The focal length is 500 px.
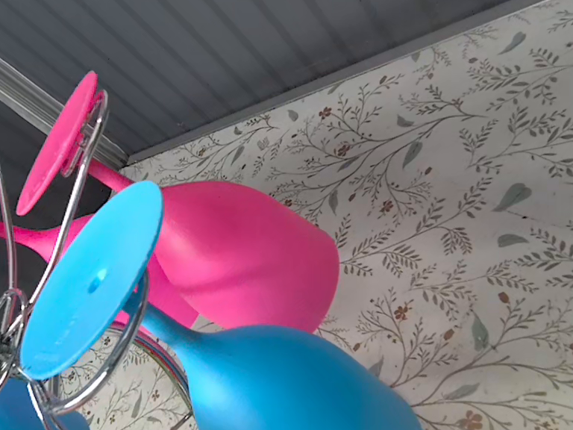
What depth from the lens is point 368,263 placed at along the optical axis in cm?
52.7

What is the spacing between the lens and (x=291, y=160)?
2.218 ft

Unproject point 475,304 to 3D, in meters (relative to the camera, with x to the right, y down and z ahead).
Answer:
(0.152, 0.072, 0.443)

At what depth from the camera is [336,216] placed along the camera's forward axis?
583 mm

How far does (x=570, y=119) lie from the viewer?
1.560 feet

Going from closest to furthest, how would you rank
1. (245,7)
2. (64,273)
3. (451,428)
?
1. (64,273)
2. (451,428)
3. (245,7)

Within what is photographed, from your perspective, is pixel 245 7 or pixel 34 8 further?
pixel 34 8

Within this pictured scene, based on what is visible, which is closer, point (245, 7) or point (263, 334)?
point (263, 334)

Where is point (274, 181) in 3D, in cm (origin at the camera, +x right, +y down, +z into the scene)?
(-2.2, -4.0, 67.5)

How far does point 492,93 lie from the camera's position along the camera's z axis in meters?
0.536

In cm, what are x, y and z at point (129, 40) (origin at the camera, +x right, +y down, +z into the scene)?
(-24.5, -24.7, 75.3)

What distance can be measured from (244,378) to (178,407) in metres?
0.437

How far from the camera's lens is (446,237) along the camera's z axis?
0.489m

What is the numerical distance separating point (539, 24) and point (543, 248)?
22.9 centimetres

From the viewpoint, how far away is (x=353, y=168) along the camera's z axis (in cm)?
60.3

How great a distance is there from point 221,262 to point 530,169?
324mm

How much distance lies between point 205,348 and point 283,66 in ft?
1.992

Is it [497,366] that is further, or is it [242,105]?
[242,105]

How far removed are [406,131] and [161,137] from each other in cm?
53.7

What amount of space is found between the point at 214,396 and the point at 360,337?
0.314 meters

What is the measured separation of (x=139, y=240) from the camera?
15.6 cm

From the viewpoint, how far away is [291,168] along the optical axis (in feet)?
2.190

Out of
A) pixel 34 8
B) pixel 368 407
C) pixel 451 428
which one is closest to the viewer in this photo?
pixel 368 407
